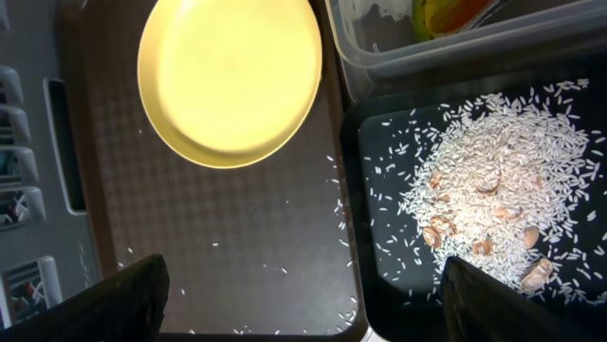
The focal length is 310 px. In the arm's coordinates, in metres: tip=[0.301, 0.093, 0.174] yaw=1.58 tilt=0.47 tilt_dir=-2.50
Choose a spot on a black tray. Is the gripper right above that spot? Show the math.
Black tray: pixel (412, 322)
Going straight down, the gripper lands at: (360, 199)
Error right in the image ≈ 0.045 m
Error up in the image ≈ -0.102 m
Image right, in the arm's axes = (cos(yaw), sin(yaw)) = (cos(1.58), sin(1.58)) = (-0.009, 1.000)
Image up, in the arm's axes = (-sin(yaw), cos(yaw)) = (-1.000, -0.009)
Move = error right · image right + error up · image up = 0.045 · (-0.009, 1.000) + (-0.102) · (-1.000, -0.009) = (0.102, 0.046) m
Goal = tip + move = (0.301, 0.093) + (0.102, 0.046) = (0.403, 0.139) m
Length of the move = √(0.102² + 0.046²) = 0.112 m
Lined up (within 0.02 m)? 0.112 ≥ 0.02, so no
